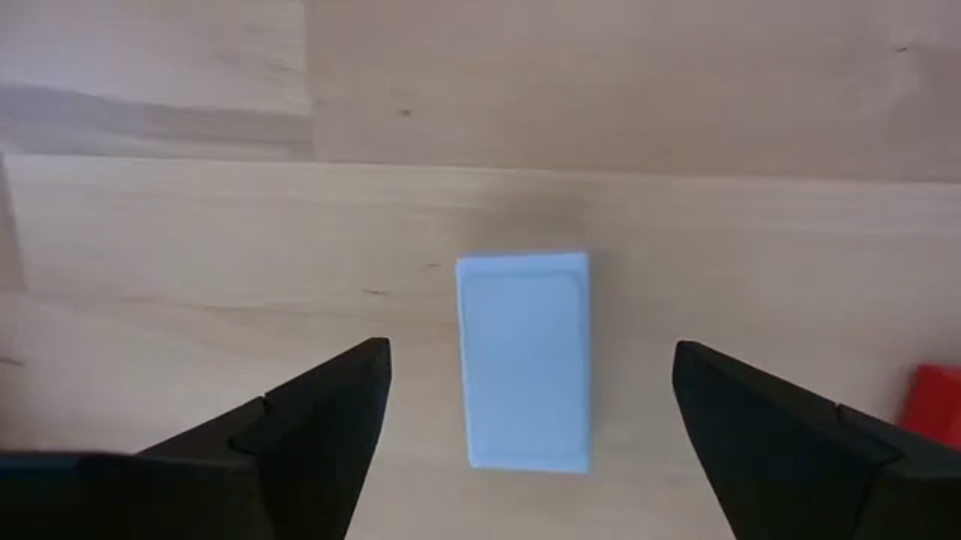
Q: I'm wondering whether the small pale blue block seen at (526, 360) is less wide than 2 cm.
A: No.
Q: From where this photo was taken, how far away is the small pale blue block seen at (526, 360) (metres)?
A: Around 0.135 m.
